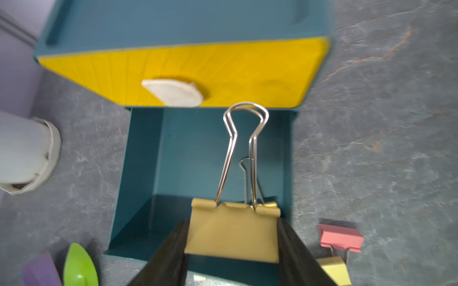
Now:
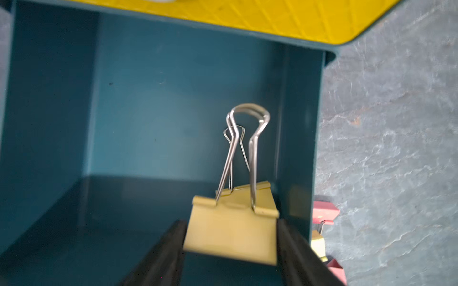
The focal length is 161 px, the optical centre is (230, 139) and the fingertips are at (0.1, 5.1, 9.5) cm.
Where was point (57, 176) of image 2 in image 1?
[141, 194]
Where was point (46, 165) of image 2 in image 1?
[137, 187]
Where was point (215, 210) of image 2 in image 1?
[215, 210]
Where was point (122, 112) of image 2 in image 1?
[175, 153]
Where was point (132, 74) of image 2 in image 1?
[181, 129]
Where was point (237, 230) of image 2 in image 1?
[237, 228]
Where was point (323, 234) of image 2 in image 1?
[350, 263]
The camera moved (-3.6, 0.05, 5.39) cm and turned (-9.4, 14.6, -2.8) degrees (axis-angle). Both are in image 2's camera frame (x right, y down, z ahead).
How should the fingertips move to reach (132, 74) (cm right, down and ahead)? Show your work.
In image 1: (181, 129)
Lens distortion: small, but non-square pixels can throw off triangulation
Estimated depth ≈ 14.9 cm
Right of the camera ≈ -9.1 cm
Down from the camera ≈ -5.7 cm
From the fingertips = (right, down, depth) - fingertips = (-9.1, -5.7, 14.9) - (0.1, 5.1, 9.5) = (-9.2, -10.8, 5.4) cm
Is that point where the fingertips would close? no
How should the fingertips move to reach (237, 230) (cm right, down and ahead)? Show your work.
In image 1: (237, 228)
Lens distortion: small
Corrected for the turn = (237, 228) rotated by (9.4, -14.6, 2.8) degrees = (193, 197)
Disparity in x = 193 - 237 = -44 px
Pixels from centre = 193 - 230 = -37 px
Depth = (focal length * move right - pixels from centre * move ahead) / disparity = (161 * (-3.6) - (-37) * 5.39) / (-44) = (-579.6 - (-199.43)) / (-44) = -380.17 / (-44) = 8.6 cm
Right of the camera ≈ 0.4 cm
Down from the camera ≈ 4.6 cm
From the fingertips = (right, down, depth) - fingertips = (0.4, 4.6, 8.6) - (0.1, 5.1, 9.5) = (0.3, -0.5, -0.9) cm
Is that point where the fingertips would close? yes
